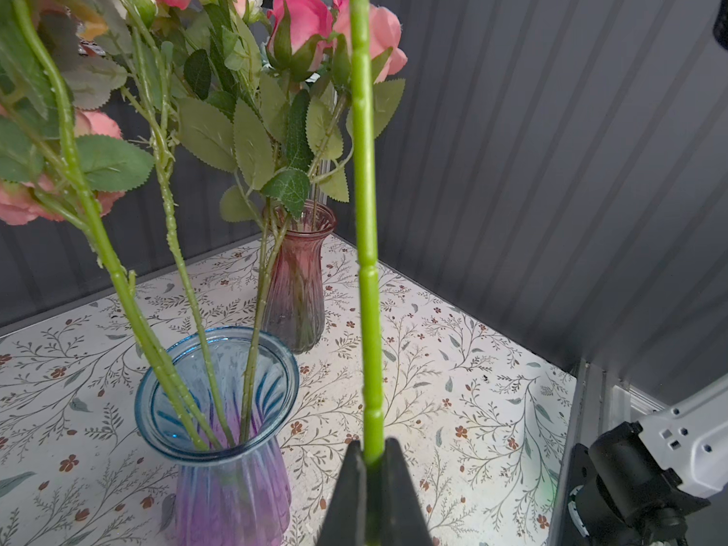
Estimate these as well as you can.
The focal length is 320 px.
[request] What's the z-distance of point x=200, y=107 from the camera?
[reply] 9.5 inches
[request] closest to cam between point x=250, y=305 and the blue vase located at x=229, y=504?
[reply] the blue vase located at x=229, y=504
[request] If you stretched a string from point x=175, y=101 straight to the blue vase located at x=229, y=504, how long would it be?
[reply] 11.2 inches
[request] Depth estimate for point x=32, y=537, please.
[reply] 12.3 inches
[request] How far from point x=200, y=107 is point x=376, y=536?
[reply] 10.5 inches
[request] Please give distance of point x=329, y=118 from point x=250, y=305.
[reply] 16.9 inches
